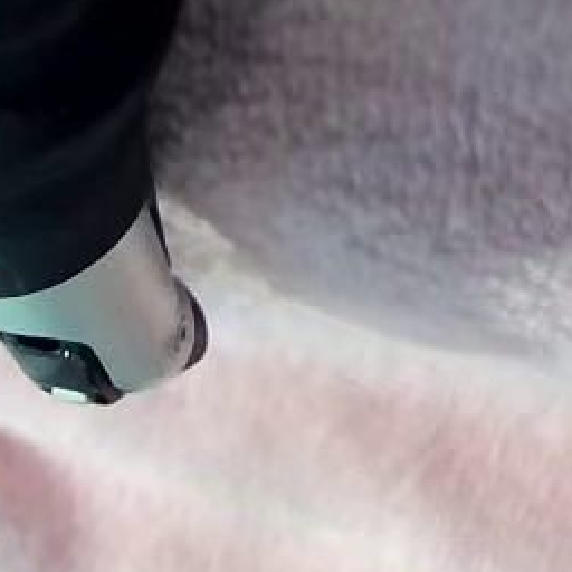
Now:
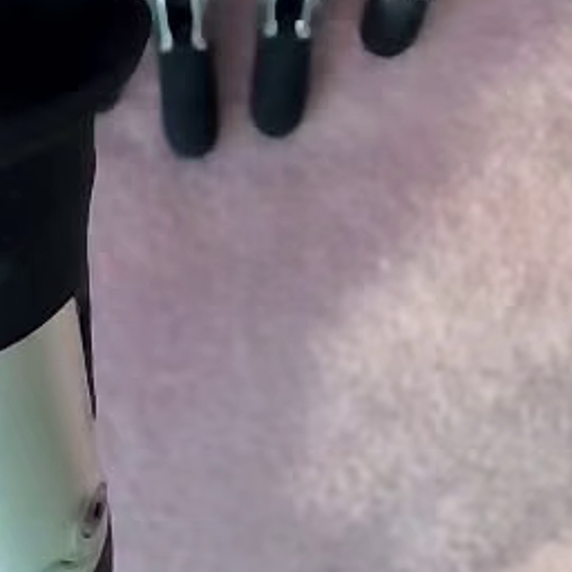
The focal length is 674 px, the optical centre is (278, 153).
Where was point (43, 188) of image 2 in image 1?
on the gripper
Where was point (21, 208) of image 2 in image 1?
on the gripper
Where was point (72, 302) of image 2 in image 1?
on the gripper
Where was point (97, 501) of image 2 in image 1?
on the gripper
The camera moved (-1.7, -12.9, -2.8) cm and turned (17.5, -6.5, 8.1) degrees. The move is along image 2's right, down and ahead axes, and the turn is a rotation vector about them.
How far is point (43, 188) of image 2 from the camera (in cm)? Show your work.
Same point in image 1: it moves with the camera, so can't triangulate
Depth by eye ≈ 7.1 cm
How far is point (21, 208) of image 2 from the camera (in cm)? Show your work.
Same point in image 1: it moves with the camera, so can't triangulate
Depth by eye ≈ 7.0 cm
